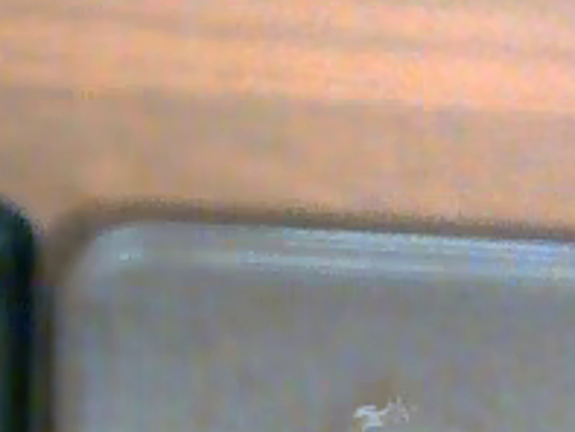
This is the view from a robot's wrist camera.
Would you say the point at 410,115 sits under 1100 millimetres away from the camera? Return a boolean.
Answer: True
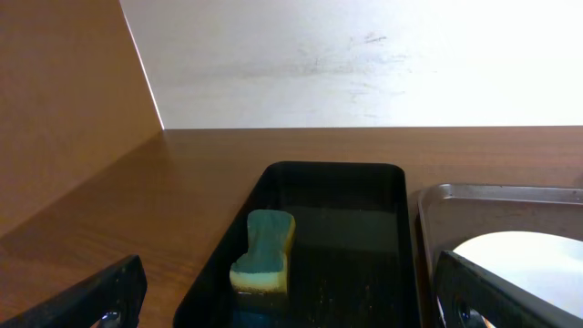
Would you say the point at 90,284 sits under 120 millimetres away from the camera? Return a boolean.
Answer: True
